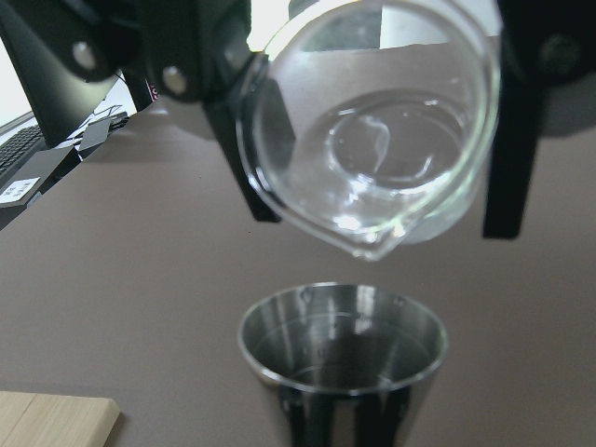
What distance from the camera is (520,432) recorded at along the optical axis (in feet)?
0.893

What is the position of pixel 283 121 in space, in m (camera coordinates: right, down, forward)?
(-0.004, -0.026, 0.109)

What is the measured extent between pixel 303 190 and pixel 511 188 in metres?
0.050

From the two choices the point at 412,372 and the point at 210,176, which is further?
the point at 210,176

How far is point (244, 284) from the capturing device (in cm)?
42.1

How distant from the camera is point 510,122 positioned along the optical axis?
7.9 cm

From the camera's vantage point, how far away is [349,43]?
4.12 inches

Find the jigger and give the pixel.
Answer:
(342, 345)

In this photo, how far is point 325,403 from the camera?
0.259 feet

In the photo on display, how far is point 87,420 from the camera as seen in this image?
0.300m

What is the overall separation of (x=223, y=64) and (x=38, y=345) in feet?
1.298

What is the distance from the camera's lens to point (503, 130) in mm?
82

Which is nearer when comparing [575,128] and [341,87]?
[575,128]

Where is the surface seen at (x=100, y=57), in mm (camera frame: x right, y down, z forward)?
(-39, -33, 85)

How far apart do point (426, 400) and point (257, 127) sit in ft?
0.853

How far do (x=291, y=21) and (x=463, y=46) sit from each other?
39mm

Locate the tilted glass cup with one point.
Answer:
(372, 140)

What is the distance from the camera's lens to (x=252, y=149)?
0.108 m
